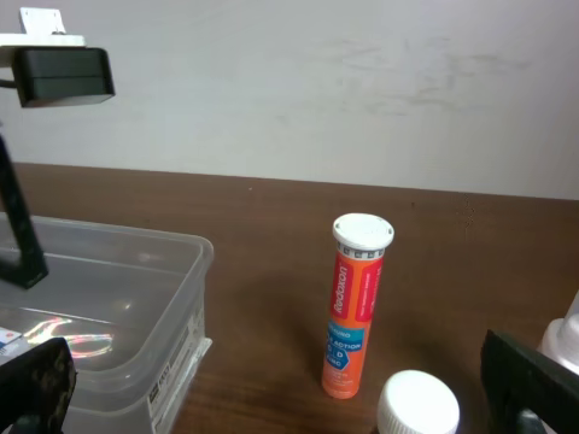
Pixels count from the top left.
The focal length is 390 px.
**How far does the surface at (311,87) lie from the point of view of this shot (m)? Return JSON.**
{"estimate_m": 0.550}

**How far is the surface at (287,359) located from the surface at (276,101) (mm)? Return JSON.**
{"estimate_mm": 377}

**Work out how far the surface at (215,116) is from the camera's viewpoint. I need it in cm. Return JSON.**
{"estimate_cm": 58.3}

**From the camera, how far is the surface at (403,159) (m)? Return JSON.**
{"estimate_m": 0.585}

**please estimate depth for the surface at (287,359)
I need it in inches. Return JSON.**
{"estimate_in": 12.2}

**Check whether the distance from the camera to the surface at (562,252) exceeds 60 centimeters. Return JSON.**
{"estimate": false}

